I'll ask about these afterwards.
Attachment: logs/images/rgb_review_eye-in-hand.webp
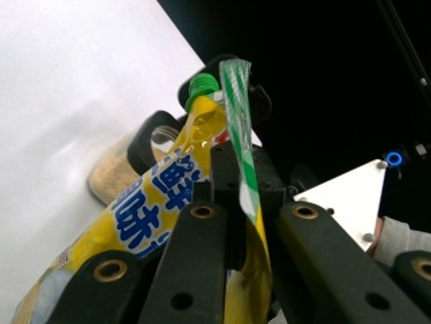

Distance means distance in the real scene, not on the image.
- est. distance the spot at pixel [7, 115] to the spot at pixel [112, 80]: 0.14 metres.
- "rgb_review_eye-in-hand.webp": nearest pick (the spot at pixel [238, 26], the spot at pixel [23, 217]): The spot at pixel [23, 217].
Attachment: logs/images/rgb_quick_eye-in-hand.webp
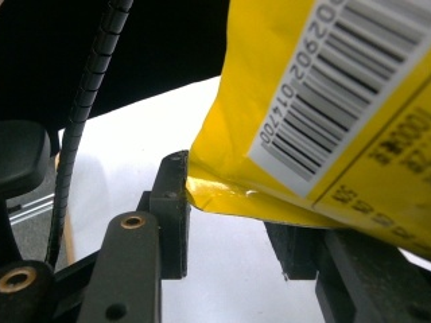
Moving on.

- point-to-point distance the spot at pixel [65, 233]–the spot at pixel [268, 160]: 0.23 metres.
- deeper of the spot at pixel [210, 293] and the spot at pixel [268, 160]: The spot at pixel [210, 293].
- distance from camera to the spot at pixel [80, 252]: 0.23 metres.
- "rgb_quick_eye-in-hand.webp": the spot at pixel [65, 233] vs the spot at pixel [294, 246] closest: The spot at pixel [294, 246].
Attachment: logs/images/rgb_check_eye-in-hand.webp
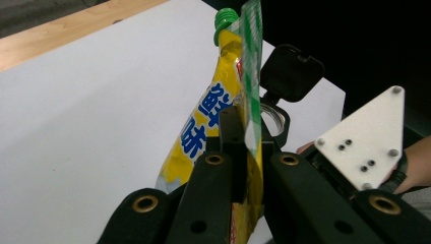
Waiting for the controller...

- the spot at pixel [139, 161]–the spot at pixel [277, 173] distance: 0.26 metres.
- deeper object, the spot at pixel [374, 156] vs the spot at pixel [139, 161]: The spot at pixel [139, 161].
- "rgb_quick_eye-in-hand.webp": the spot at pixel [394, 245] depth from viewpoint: 0.06 metres.
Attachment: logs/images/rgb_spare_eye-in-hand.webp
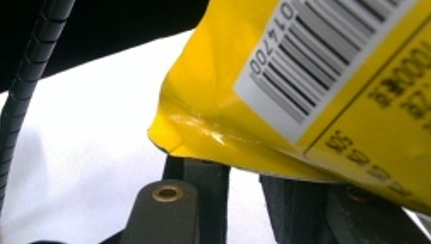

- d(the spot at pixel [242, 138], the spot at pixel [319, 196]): 0.02 metres.
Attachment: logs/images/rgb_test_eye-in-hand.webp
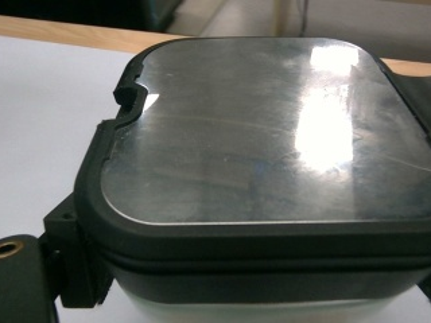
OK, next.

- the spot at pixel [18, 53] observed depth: 0.32 metres.
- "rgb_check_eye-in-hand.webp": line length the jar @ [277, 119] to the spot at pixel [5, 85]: 0.37 metres.
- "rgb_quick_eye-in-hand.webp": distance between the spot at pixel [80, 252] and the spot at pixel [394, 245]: 0.23 metres.
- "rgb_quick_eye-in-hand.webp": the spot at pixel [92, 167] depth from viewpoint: 0.29 metres.
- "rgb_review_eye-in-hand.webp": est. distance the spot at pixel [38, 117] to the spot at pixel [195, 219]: 0.25 metres.
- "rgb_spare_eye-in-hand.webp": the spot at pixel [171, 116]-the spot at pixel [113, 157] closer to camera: The spot at pixel [171, 116].
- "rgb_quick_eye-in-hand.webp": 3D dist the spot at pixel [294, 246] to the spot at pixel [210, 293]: 0.14 metres.
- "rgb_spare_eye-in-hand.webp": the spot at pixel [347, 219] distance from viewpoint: 0.07 metres.
